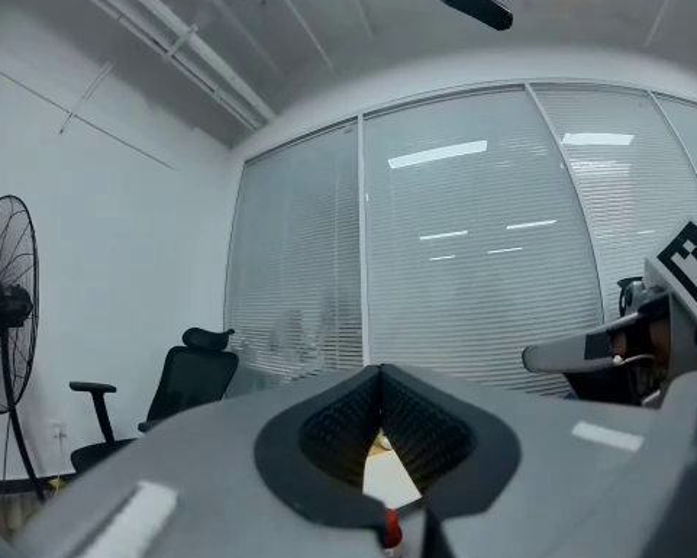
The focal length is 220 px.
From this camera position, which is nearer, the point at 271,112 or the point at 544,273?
the point at 544,273

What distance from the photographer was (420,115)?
1.063 m

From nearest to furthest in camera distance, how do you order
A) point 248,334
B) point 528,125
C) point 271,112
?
point 528,125
point 248,334
point 271,112

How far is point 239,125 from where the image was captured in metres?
1.865

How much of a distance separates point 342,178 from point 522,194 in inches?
38.78

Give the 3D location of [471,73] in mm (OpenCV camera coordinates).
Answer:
(759, -1354, 927)

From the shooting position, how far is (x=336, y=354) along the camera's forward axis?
1098 mm

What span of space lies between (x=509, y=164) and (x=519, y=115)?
0.381 metres

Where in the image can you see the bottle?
[391, 526]

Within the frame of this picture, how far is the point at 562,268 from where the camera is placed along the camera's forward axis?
2.219 feet

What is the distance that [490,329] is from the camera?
31.45 inches

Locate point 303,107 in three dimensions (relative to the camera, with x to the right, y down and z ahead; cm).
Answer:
(-41.3, -138.2, 149.5)

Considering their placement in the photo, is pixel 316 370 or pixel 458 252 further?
pixel 316 370

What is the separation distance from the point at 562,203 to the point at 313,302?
1.366m

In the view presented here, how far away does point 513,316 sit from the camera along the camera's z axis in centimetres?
76.0

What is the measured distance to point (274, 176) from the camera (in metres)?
1.492

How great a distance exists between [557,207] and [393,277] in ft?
2.842

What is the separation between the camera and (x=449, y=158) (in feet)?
3.150
